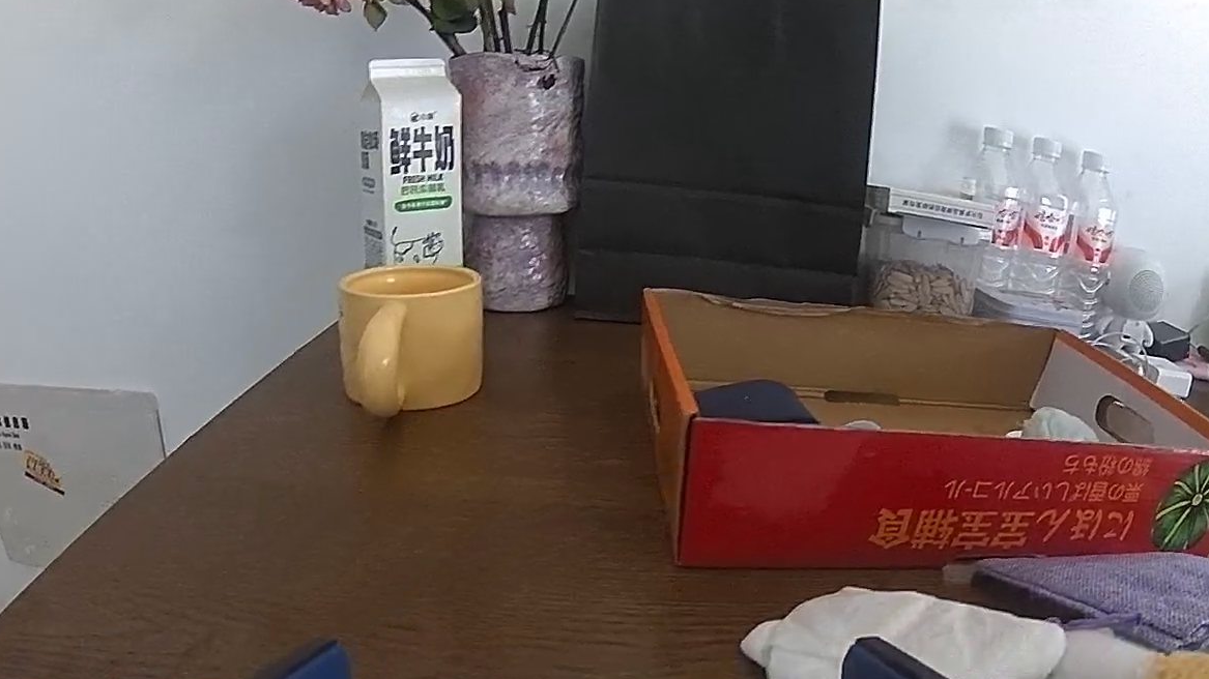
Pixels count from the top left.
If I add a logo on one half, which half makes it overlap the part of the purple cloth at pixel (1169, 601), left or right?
Right.
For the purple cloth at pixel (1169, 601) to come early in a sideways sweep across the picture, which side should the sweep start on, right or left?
Right.
